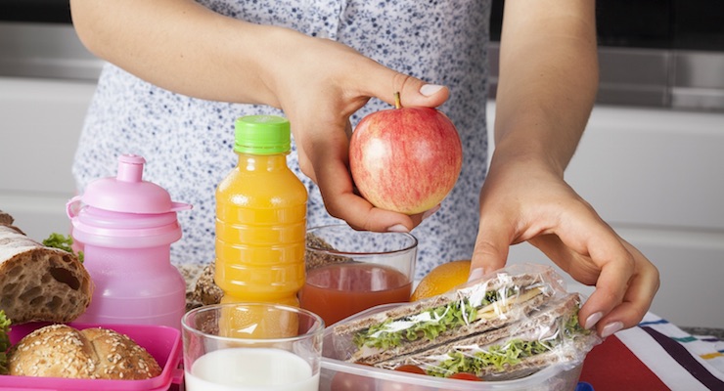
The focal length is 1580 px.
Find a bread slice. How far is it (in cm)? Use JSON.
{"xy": [502, 340], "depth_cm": 100.5}
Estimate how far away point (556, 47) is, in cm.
138.8
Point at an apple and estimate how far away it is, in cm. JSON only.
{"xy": [405, 157], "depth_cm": 109.0}
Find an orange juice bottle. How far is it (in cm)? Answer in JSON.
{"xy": [261, 217], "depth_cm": 103.8}
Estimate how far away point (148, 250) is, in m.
1.084
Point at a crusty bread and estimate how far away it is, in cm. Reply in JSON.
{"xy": [81, 354], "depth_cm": 98.0}
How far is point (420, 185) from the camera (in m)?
1.104
